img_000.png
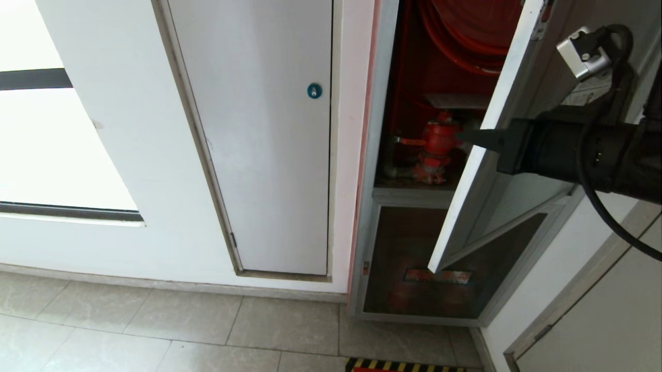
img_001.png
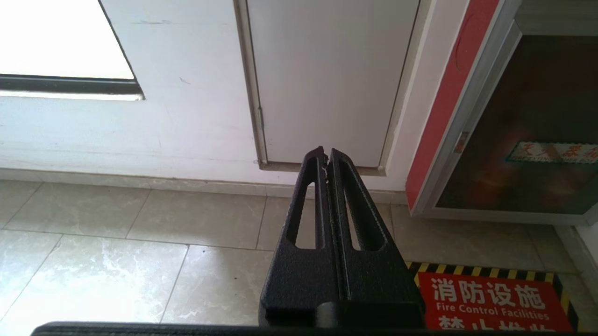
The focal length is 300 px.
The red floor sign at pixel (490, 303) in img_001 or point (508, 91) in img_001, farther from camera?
red floor sign at pixel (490, 303) in img_001
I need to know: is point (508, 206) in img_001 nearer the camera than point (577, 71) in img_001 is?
No.
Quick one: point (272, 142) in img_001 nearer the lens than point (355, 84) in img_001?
No.
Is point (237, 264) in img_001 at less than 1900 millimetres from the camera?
Yes.
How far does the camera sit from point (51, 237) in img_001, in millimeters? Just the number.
1336
